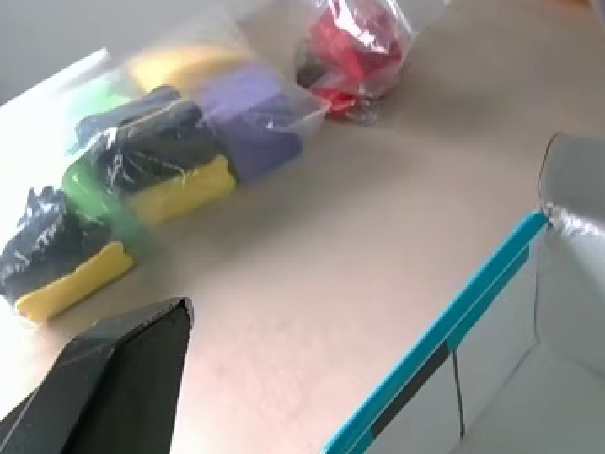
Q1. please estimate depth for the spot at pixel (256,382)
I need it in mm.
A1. Estimated at 339 millimeters.

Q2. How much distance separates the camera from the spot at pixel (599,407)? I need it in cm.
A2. Roughly 28.2 centimeters.

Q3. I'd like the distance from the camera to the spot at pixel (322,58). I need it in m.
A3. Somewhere near 0.459 meters.

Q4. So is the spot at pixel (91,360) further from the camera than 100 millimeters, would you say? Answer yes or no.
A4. No

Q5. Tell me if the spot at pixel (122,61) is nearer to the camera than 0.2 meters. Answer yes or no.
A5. No

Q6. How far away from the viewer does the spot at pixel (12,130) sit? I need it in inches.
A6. 17.4 inches from the camera.

